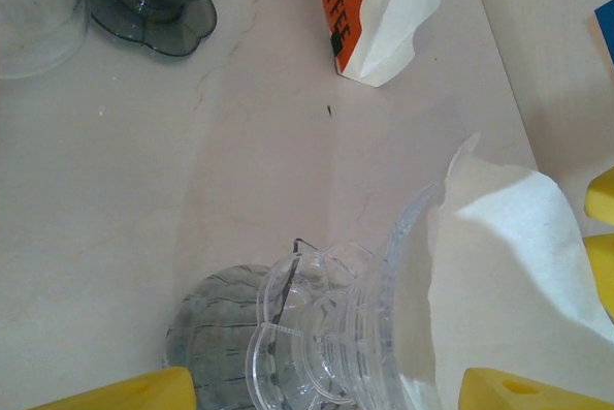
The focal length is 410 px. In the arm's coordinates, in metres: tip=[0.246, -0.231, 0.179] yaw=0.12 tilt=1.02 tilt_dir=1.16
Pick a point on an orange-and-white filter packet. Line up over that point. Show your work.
Orange-and-white filter packet: pixel (378, 31)
Going straight down, the gripper lands at: (131, 392)
Offset right in the picture ≈ 0.141 m
Offset up in the picture ≈ 0.295 m
Picture right, in the arm's axes = (cos(yaw), sin(yaw)) = (cos(0.12), sin(0.12)) = (0.993, 0.120)
Picture up, in the arm's axes = (-sin(yaw), cos(yaw)) = (-0.120, 0.993)
Move = offset right × picture right + offset up × picture up = 0.141 × (0.993, 0.120) + 0.295 × (-0.120, 0.993) = (0.105, 0.310) m
Target = tip + move = (0.246, -0.231) + (0.105, 0.310) = (0.351, 0.079) m
Distance to move = √(0.105² + 0.310²) = 0.327 m
Already lined up (within 0.02 m)? 0.327 ≥ 0.02, so no
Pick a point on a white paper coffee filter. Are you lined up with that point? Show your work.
White paper coffee filter: pixel (507, 269)
Going straight down, the gripper lands at: (131, 392)
Offset right in the picture ≈ 0.060 m
Offset up in the picture ≈ 0.035 m
Picture right, in the arm's axes = (cos(yaw), sin(yaw)) = (cos(0.12), sin(0.12)) = (0.993, 0.120)
Picture up, in the arm's axes = (-sin(yaw), cos(yaw)) = (-0.120, 0.993)
Move = offset right × picture right + offset up × picture up = 0.060 × (0.993, 0.120) + 0.035 × (-0.120, 0.993) = (0.055, 0.042) m
Target = tip + move = (0.246, -0.231) + (0.055, 0.042) = (0.301, -0.189) m
Distance to move = √(0.055² + 0.042²) = 0.069 m
Lined up (within 0.02 m)? 0.069 ≥ 0.02, so no
